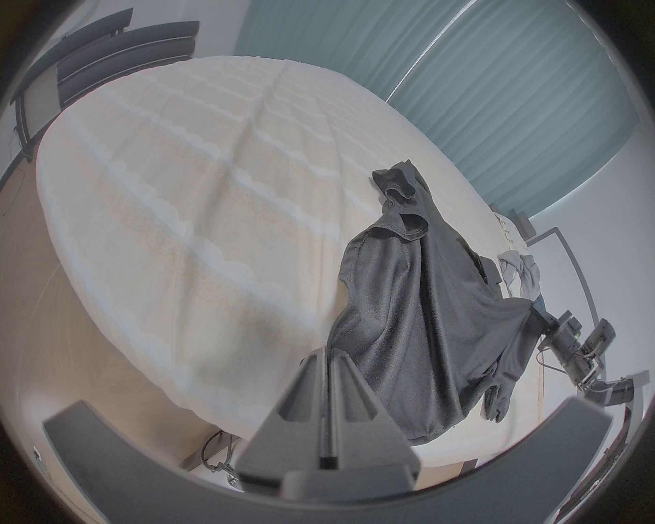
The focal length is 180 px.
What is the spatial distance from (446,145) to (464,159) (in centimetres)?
19.0

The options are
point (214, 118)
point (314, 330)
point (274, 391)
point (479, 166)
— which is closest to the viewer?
point (274, 391)

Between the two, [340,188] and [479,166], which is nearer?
[340,188]

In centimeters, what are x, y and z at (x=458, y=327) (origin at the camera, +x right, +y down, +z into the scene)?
(16.6, 8.4, 18.4)

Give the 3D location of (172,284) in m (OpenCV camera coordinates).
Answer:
(-0.097, 0.014, 0.089)

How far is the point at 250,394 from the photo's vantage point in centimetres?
8.7

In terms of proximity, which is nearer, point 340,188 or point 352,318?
point 352,318

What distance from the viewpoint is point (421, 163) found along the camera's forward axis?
0.436 m

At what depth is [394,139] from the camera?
0.415 meters

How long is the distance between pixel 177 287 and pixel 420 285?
0.211m

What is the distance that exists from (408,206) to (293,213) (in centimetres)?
14.1

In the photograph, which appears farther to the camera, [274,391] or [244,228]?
[244,228]

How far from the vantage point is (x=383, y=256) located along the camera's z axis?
164 mm

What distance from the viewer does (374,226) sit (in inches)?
6.84

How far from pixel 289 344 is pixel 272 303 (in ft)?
0.098

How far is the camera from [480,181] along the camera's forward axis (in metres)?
1.151

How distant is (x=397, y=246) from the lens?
0.169 metres

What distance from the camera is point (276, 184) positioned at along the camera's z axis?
15.8 centimetres

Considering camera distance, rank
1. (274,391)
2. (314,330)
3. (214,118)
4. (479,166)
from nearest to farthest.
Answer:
1. (274,391)
2. (314,330)
3. (214,118)
4. (479,166)

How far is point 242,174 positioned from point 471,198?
3.215 feet

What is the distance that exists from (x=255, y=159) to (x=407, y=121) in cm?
110.5

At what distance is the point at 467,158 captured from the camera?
1.086 m

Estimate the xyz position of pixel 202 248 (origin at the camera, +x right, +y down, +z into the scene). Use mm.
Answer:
(-84, -9, 105)
